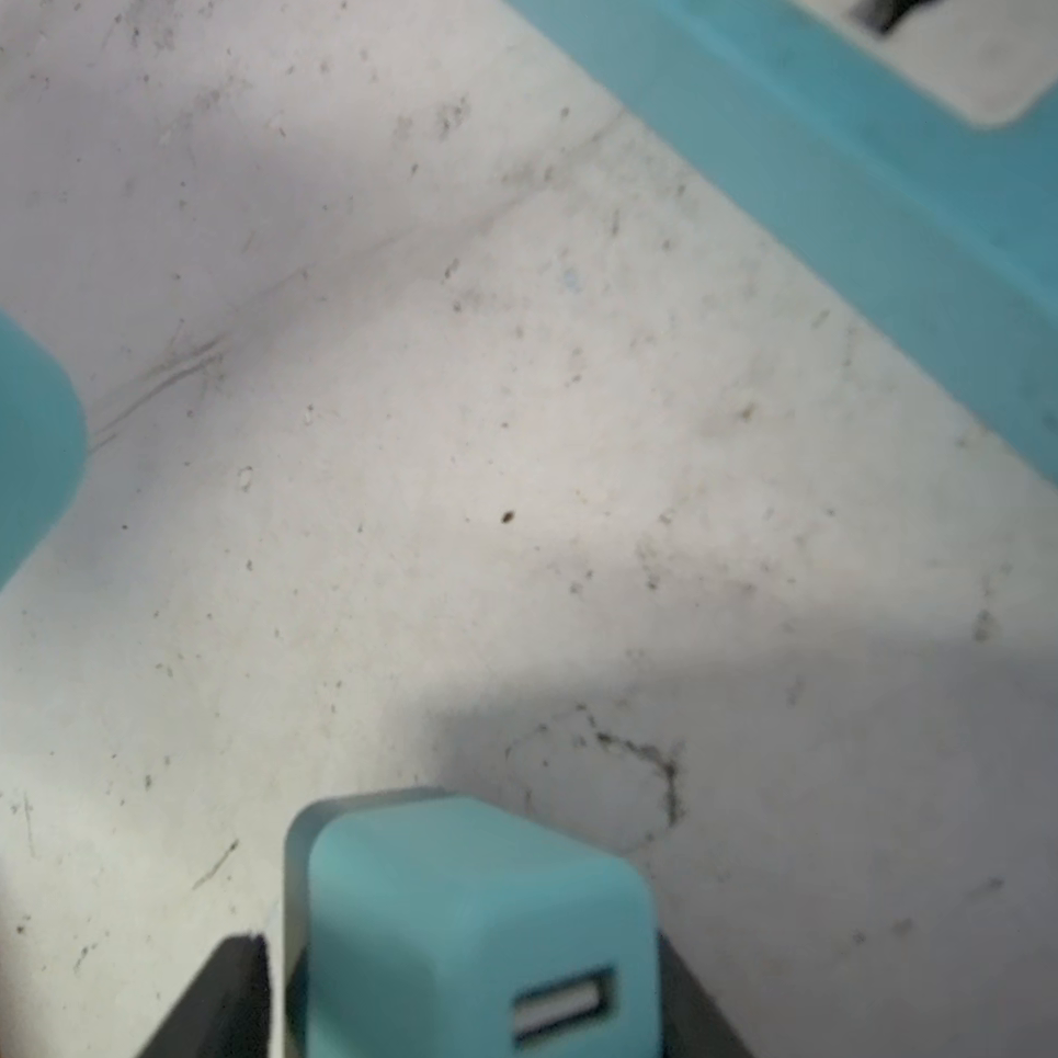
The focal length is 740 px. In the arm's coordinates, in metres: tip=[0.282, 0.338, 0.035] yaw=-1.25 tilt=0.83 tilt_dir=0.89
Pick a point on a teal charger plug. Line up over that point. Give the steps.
Teal charger plug: at (475, 1003)
Where the gripper would land: (424, 969)
Gap right in the image ≈ 0.020 m
Gap up in the image ≈ 0.007 m (as if seen from straight overhead; perspective puts the point's pixel below the landing spot)
Image right, in the arm's axes = (cos(yaw), sin(yaw)) = (cos(-1.25), sin(-1.25)) = (0.315, -0.949)
Image up, in the arm's axes = (-sin(yaw), cos(yaw)) = (0.949, 0.315)
Move = gap right * image right + gap up * image up = 0.020 * (0.315, -0.949) + 0.007 * (0.949, 0.315) = (0.013, -0.017) m
Goal = tip + move = (0.282, 0.338) + (0.013, -0.017) = (0.295, 0.321) m
Length of the move = sqrt(0.013^2 + (-0.017)^2) = 0.021 m
Lined up to begin with (within 0.02 m)? 0.021 >= 0.02, so no
